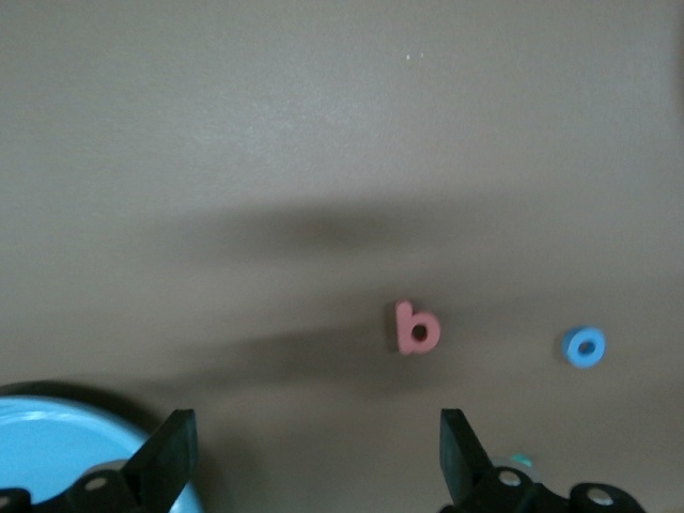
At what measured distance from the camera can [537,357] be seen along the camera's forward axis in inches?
10.43

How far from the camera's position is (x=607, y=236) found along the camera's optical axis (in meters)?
0.252

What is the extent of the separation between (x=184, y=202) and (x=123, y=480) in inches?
6.16

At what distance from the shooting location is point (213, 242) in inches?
9.26

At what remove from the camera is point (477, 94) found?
0.229 metres

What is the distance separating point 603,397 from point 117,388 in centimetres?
31.2

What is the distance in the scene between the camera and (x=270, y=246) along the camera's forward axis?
0.238 metres

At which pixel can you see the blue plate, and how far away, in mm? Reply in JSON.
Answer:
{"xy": [48, 454], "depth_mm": 245}

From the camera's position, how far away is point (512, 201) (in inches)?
9.58

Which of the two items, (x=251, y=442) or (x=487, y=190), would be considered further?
(x=251, y=442)

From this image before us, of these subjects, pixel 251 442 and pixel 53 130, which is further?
pixel 251 442

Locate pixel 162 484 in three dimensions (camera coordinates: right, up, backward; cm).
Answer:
(-5.4, -6.7, -12.2)

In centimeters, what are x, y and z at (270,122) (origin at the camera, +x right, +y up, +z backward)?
(-4.0, 7.5, -22.5)

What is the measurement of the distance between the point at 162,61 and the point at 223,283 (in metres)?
0.123

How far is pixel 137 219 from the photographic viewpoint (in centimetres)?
23.0

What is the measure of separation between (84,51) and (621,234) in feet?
1.048

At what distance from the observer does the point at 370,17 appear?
21.8cm
